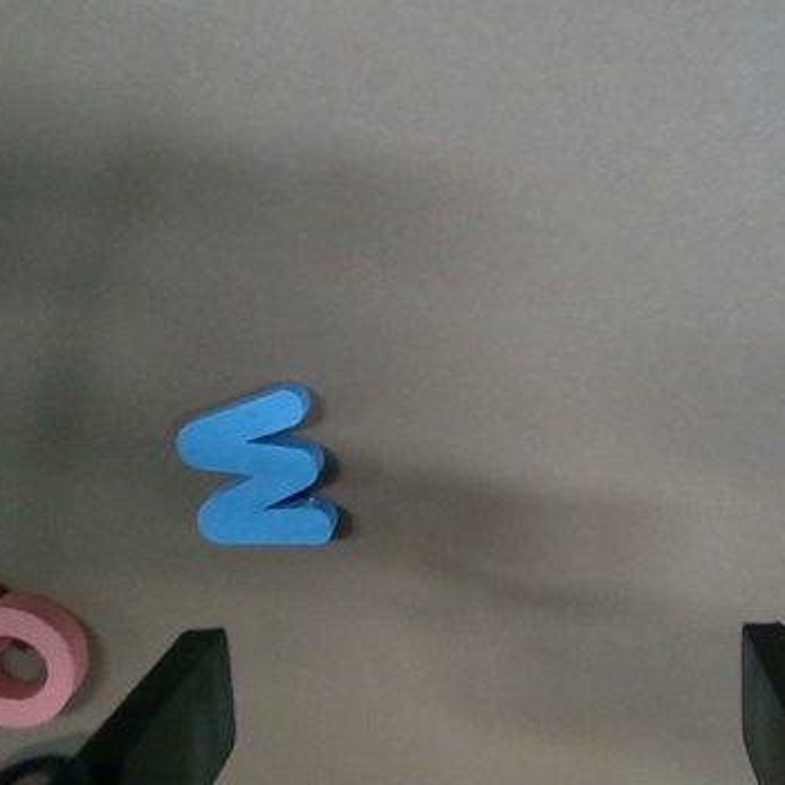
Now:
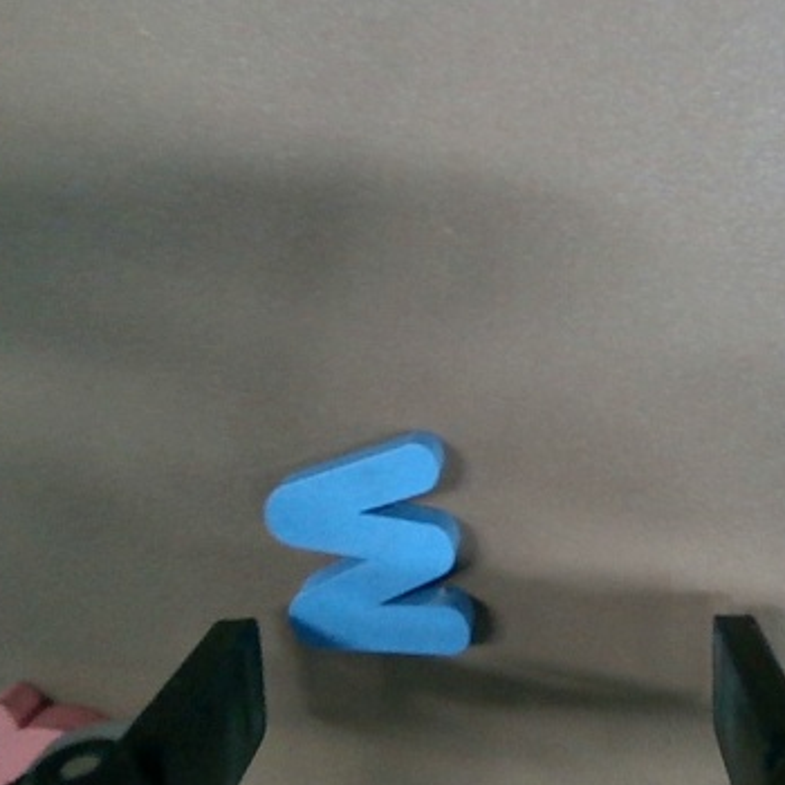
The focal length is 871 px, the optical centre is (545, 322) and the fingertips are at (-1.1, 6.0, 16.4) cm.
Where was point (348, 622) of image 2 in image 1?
[240, 523]
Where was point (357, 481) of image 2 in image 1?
[244, 418]
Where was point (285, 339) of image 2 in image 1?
[175, 304]
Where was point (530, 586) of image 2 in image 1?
[380, 495]
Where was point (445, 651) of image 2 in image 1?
[312, 542]
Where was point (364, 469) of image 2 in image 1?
[248, 410]
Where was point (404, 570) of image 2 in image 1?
[281, 483]
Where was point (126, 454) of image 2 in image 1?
[65, 401]
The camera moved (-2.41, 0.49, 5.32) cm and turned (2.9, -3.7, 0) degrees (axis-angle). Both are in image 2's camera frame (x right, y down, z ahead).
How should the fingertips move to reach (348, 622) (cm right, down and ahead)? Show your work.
Same point in image 1: (240, 523)
Lens distortion: small
With the camera's turn undone = (240, 523) rotated by (-2.9, 3.7, 0) degrees = (298, 565)
Parallax in y = 565 - 622 = -57 px
Pixels from centre = 565 - 322 = 243 px
Depth = (focal length · move down - pixels from centre · move ahead) / parallax = (871 · 0.49 - 243 · 5.32) / (-57) = (426.79 - 1292.76) / (-57) = -865.97 / (-57) = 15.2 cm
Right of the camera = (x - centre x) · depth / focal length = (348 - 545) · 15.2 / 871 = -3.4 cm
Down from the camera = (y - centre y) · depth / focal length = (622 - 322) · 15.2 / 871 = 5.2 cm
From the fingertips = (right, down, depth) - fingertips = (-3.4, 5.2, 15.2) - (-1.1, 6.0, 16.4) = (-2.3, -0.8, -1.2) cm
Between the fingers? maybe
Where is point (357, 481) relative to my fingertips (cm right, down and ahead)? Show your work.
Same point in image 1: (244, 418)
Lens distortion: small
With the camera's turn undone = (244, 418) rotated by (-2.9, 3.7, 0) degrees = (304, 461)
Parallax in x = 304 - 357 = -53 px
Pixels from centre = 304 - 545 = -241 px
Depth = (focal length · move right - pixels from centre · move ahead) / parallax = (871 · (-2.41) - (-241) · 5.32) / (-53) = (-2099.11 - (-1282.12)) / (-53) = -816.99 / (-53) = 15.4 cm
Right of the camera = (x - centre x) · depth / focal length = (357 - 545) · 15.4 / 871 = -3.3 cm
Down from the camera = (y - centre y) · depth / focal length = (481 - 322) · 15.4 / 871 = 2.8 cm
From the fingertips = (right, down, depth) - fingertips = (-3.3, 2.8, 15.4) - (-1.1, 6.0, 16.4) = (-2.2, -3.2, -1.0) cm
Between the fingers? no
